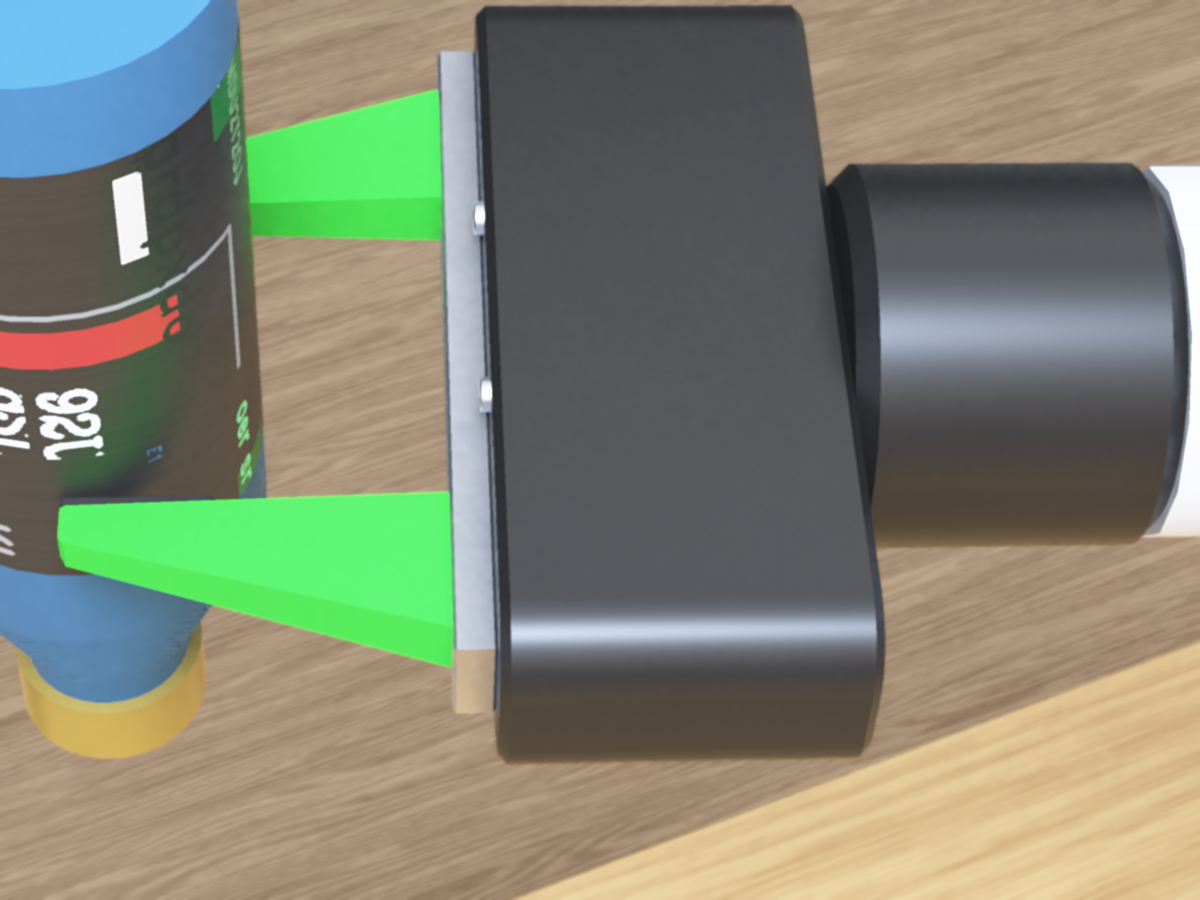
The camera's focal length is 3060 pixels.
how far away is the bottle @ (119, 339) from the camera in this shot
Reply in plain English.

0.40m from the camera.

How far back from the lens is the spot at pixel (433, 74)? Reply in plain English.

It's 2.13m away.

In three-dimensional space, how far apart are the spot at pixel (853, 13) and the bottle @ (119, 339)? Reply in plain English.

I'd say 1.84m.

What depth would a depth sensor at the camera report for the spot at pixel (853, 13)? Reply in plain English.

That's 2.20m.

